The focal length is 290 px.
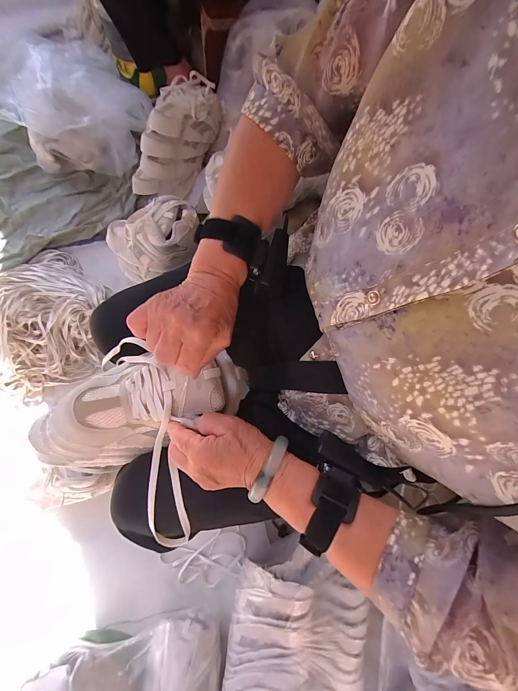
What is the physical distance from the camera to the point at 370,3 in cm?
18.8

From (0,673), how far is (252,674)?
0.574 meters

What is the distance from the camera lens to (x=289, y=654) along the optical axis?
52.1cm

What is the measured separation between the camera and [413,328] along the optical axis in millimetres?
176

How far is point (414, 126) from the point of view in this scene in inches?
6.88

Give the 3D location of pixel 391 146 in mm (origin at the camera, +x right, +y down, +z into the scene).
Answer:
(86, -130, 188)

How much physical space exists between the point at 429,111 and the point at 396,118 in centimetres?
2.0

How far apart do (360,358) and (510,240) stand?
3.99 inches

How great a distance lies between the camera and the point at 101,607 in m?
0.670

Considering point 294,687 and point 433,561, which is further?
point 294,687

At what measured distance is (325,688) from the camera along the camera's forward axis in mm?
508

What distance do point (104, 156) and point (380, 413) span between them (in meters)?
1.058

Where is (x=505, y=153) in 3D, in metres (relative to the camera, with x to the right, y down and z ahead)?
(0.123, -0.095, 0.143)

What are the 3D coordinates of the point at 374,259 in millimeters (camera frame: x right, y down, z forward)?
(81, -60, 201)

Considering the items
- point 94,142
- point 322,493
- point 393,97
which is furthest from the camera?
point 94,142

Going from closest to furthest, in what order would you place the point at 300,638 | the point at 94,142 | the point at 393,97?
the point at 393,97 < the point at 300,638 < the point at 94,142

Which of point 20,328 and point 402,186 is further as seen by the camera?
point 20,328

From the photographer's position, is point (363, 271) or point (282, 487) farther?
point (282, 487)

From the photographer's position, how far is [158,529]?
13.58 inches

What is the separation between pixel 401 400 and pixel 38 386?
2.892ft

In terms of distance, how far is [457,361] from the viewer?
0.511 feet

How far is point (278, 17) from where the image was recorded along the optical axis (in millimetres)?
753

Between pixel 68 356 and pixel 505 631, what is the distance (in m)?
0.880
